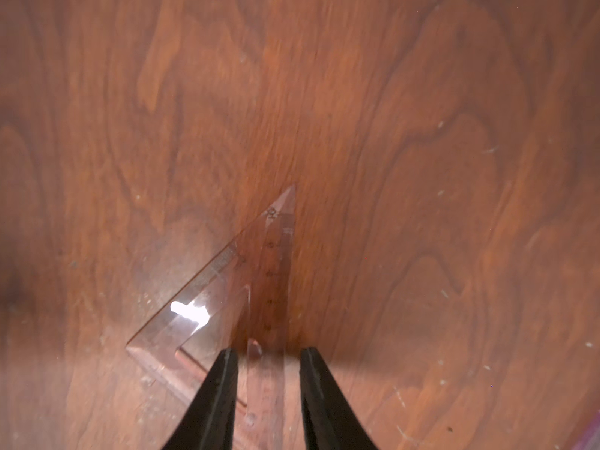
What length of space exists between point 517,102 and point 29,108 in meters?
0.154

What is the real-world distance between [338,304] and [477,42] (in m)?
0.089

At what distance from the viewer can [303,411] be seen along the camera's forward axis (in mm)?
101

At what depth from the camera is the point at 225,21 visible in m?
0.072

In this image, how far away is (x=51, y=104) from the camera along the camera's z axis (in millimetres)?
71

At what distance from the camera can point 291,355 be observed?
100 millimetres

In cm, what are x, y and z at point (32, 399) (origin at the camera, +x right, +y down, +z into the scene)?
(-11.0, 6.7, 9.3)

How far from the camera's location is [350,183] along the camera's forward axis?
0.087 meters

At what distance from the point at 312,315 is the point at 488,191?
73 mm

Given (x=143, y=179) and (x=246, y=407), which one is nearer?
(x=143, y=179)

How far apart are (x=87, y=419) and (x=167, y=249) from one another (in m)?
0.081

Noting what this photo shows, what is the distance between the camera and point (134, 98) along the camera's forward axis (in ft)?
0.240

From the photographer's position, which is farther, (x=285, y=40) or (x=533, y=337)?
(x=533, y=337)

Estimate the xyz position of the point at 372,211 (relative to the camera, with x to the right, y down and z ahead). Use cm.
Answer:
(2.4, -0.4, 9.0)

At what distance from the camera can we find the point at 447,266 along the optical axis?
0.098 metres

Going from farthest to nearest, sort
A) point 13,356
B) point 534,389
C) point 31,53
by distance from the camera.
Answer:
1. point 534,389
2. point 13,356
3. point 31,53

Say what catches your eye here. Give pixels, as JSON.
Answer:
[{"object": "clear triangular ruler", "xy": [234, 297]}]

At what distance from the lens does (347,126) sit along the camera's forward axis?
0.271ft
